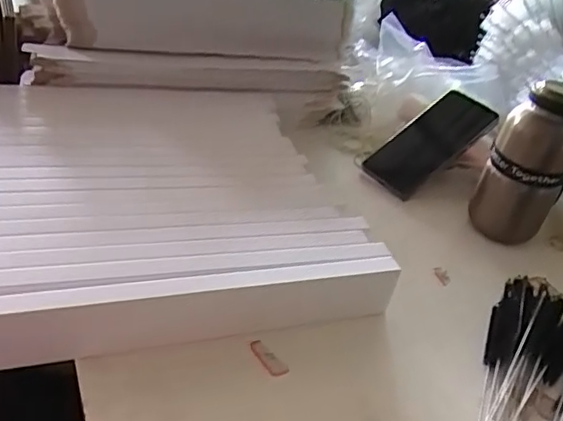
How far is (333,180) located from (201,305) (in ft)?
0.915

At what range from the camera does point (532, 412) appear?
1.359 feet

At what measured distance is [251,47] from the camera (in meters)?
0.772

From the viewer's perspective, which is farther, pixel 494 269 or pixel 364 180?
pixel 364 180

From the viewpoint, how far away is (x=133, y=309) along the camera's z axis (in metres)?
0.387

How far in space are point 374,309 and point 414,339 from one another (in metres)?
0.114

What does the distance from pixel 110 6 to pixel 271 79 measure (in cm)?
23.2

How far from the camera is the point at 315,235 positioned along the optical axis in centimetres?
46.5

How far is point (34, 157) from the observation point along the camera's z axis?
49.4 centimetres

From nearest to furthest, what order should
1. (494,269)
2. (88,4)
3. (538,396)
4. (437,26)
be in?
(538,396), (494,269), (88,4), (437,26)

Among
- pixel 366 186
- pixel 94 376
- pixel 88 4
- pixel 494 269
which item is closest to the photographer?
pixel 94 376

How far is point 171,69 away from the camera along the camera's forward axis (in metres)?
0.643

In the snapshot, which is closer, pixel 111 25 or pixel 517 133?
pixel 517 133

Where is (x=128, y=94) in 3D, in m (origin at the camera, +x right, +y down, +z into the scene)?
(-0.175, -0.133, 0.638)

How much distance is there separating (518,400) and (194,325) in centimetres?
24.7

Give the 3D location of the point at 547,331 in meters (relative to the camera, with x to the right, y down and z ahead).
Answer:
(0.218, 0.099, 0.458)

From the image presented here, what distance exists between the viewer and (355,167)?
664 mm

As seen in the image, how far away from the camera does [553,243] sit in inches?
23.48

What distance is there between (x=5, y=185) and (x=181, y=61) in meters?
0.268

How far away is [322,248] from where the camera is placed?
453mm

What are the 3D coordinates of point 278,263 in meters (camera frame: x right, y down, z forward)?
(-0.002, 0.041, 0.435)

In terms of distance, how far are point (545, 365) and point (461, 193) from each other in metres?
0.229

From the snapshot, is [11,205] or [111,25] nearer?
[11,205]
